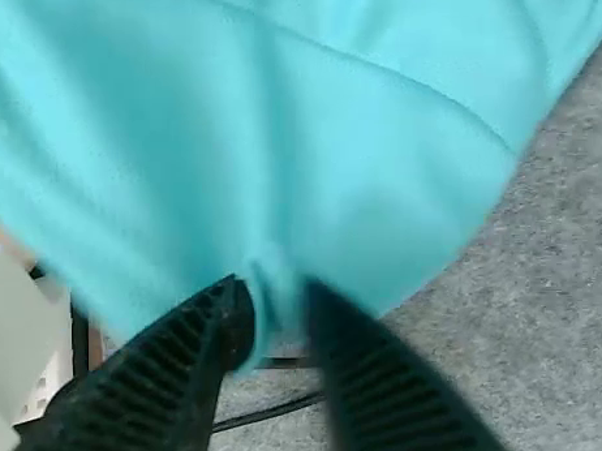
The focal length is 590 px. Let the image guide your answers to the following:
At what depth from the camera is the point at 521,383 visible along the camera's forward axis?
0.233 m

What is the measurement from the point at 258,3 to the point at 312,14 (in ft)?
0.047

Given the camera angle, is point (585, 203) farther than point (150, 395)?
Yes

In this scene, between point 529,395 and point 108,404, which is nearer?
point 108,404

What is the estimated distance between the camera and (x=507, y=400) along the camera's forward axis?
0.236 meters

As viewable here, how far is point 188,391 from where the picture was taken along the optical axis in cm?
9.9

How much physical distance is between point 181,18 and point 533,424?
7.95 inches

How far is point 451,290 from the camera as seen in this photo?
21.6 centimetres

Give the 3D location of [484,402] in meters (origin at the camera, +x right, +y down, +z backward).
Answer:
(0.072, 0.070, -0.237)

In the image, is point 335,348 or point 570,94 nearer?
point 335,348

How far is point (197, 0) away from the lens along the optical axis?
15.3 cm

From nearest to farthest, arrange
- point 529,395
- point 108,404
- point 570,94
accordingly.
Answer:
1. point 108,404
2. point 570,94
3. point 529,395

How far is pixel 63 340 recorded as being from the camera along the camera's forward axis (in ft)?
0.728

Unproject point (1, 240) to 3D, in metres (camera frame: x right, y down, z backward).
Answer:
(-0.108, 0.005, -0.212)

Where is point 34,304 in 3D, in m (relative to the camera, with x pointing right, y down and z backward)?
(-0.094, 0.028, -0.209)

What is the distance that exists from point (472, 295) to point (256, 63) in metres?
0.118

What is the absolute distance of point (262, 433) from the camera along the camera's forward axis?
0.249 metres

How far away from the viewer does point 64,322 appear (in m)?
0.222

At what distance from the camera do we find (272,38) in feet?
0.509

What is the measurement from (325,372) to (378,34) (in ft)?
0.305

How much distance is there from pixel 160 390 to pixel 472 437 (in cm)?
4.9

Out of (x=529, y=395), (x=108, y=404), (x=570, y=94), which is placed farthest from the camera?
(x=529, y=395)
